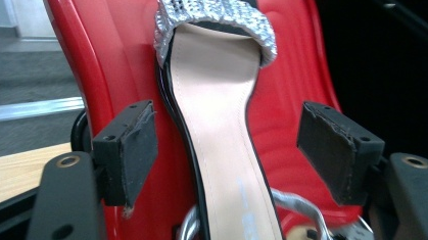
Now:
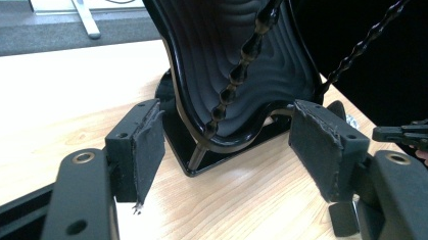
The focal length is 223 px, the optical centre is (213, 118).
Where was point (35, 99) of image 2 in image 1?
out of view
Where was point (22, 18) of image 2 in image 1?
[6, 45]
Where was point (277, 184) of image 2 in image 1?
out of view
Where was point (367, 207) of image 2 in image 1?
on the gripper
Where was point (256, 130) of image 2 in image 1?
out of view
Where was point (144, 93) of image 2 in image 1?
hidden
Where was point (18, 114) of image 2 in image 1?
out of view
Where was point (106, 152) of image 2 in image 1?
on the gripper
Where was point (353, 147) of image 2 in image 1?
on the gripper
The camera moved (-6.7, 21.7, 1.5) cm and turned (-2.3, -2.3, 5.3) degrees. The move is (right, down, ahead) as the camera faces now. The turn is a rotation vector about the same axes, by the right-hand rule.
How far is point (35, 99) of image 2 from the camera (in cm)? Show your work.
Match in image 1: out of view, so can't triangulate
Depth by eye ≈ 34.9 cm
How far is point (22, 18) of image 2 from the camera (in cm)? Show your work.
Match in image 1: (6, 45)
Lens distortion: small
With the camera's turn undone = (6, 45) rotated by (2.3, 2.3, -5.3) degrees = (14, 56)
Parallax in y = 56 - 18 = 38 px
Pixels from centre = 56 - 118 = -62 px
Depth = (focal length · move down - pixels from centre · move ahead) / parallax = (223 · 21.7 - (-62) · 1.5) / 38 = (4839.1 - (-93)) / 38 = 4932.1 / 38 = 129.8 cm
